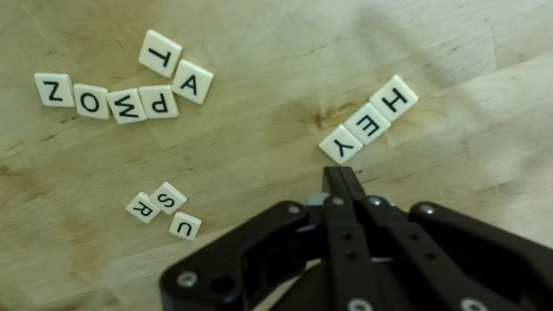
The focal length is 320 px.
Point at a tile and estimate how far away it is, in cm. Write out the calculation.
Location: (160, 52)
Opposite edges: (143, 44), (176, 63)
Size in pixels = √((176 − 143)² + (63 − 44)²) = 38 px
Real size ≈ 1.9 cm
Depth = focal length × real size / size in pixels = 320 × 1.9 / 38 = 16.0 cm
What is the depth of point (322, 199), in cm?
14.5
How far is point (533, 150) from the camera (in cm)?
17.6
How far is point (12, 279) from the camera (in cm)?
27.2
